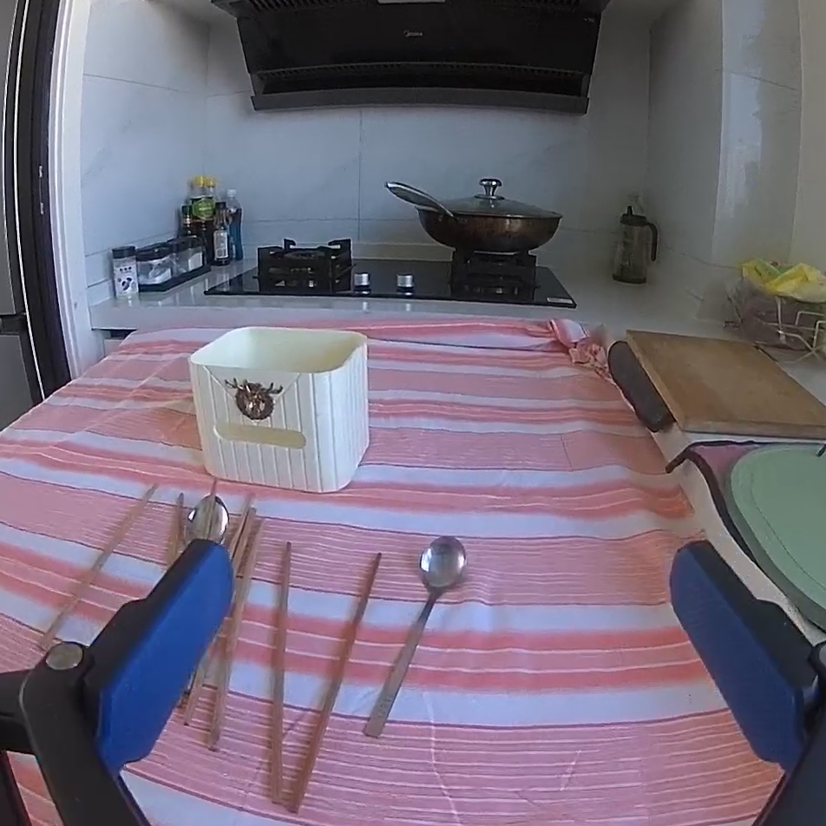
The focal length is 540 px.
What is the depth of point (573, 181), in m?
1.333
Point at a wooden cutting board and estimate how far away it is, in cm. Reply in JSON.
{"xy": [716, 384], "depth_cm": 58.0}
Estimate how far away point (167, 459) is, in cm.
52.3
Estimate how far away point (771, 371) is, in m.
0.634
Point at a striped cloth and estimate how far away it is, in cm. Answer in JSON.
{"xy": [561, 757], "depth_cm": 24.5}
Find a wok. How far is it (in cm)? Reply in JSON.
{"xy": [494, 224], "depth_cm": 101.2}
